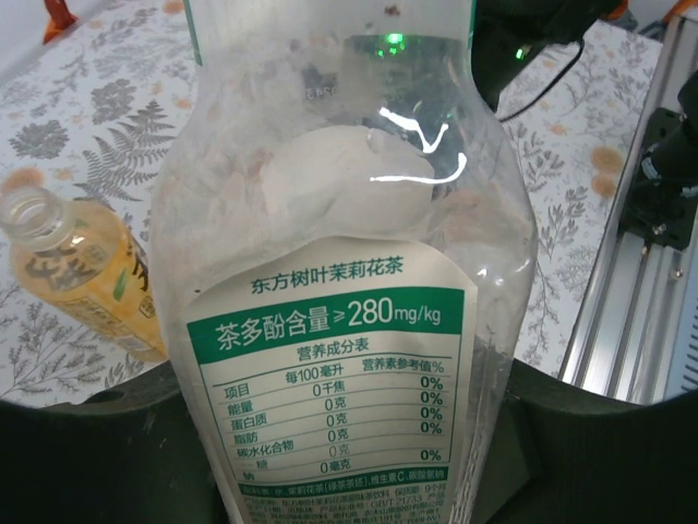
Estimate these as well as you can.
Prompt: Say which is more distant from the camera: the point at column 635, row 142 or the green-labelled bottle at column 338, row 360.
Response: the point at column 635, row 142

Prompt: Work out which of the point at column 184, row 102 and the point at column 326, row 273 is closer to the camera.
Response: the point at column 326, row 273

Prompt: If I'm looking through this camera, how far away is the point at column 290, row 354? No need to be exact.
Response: 0.07 m

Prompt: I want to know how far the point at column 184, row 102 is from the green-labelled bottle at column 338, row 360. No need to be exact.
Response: 0.53 m

